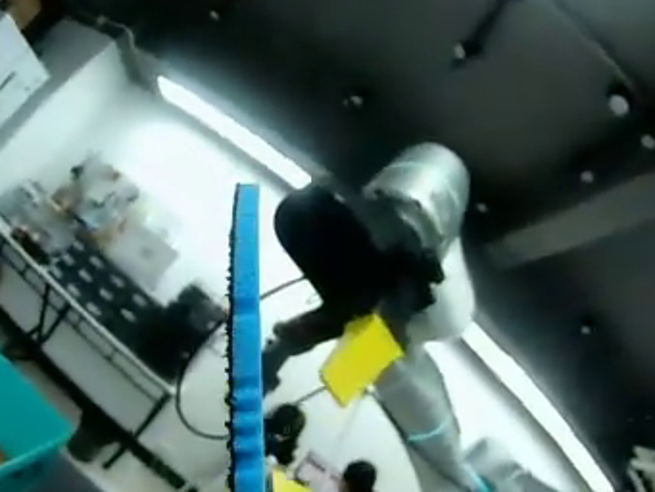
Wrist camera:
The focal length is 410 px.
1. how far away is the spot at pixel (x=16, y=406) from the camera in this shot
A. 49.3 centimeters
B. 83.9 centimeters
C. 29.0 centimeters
A
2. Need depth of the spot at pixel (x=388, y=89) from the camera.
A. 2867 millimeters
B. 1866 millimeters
A
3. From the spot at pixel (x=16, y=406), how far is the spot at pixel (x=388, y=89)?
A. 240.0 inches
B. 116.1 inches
B
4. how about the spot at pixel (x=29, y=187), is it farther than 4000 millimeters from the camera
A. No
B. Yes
A
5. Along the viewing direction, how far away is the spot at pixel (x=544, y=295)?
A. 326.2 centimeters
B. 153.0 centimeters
A
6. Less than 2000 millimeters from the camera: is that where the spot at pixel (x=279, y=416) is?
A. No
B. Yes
A
